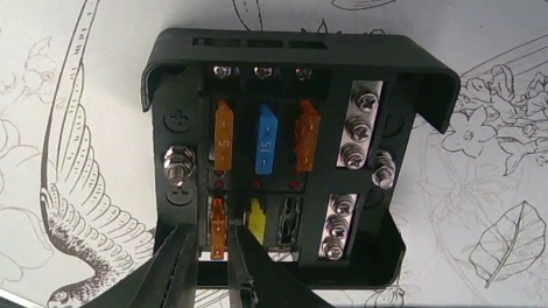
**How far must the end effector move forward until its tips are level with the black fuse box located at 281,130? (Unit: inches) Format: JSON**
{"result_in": 0.8}

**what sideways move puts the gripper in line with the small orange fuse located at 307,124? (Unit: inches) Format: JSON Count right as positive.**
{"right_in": 1.2}

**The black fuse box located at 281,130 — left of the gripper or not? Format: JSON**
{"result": false}

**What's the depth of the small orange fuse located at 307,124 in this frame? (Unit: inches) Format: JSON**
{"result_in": 5.2}

